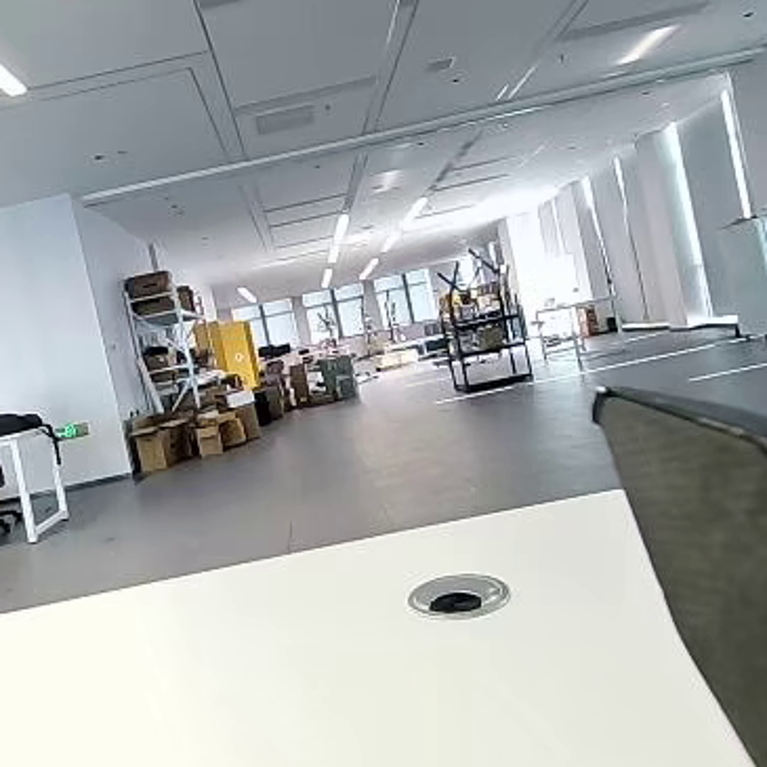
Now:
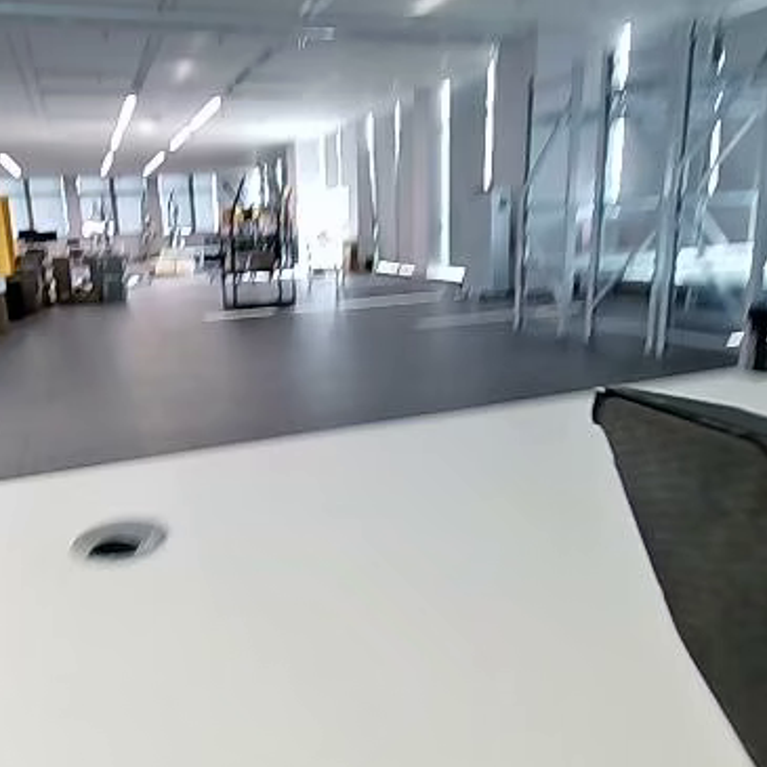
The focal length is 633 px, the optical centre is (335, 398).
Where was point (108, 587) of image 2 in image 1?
[455, 657]
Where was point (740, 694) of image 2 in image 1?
on the gripper
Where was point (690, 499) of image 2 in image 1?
on the gripper
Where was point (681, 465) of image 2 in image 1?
on the gripper
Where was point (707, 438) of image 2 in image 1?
on the gripper
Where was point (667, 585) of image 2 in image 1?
on the gripper
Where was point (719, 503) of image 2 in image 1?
on the gripper
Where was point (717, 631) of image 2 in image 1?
on the gripper
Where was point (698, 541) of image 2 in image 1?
on the gripper
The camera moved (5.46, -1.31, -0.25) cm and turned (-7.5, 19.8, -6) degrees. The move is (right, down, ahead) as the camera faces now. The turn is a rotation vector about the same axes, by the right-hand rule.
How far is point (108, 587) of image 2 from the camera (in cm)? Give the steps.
Same point in image 1: (455, 657)
Lens distortion: small
Without the rotation = (455, 657) rotated by (7.5, -19.8, 6) degrees = (211, 564)
Disparity in x = 211 - 108 = 103 px
Pixels from centre = 211 - 335 = -124 px
Depth = (focal length * move right - pixels from centre * move ahead) / disparity = (633 * 5.46 - (-124) * (-0.25)) / 103 = (3456.18 - 31) / 103 = 3425.18 / 103 = 33.3 cm
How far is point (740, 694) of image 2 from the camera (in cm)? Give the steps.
Same point in image 1: it moves with the camera, so can't triangulate
Depth: about 6.5 cm
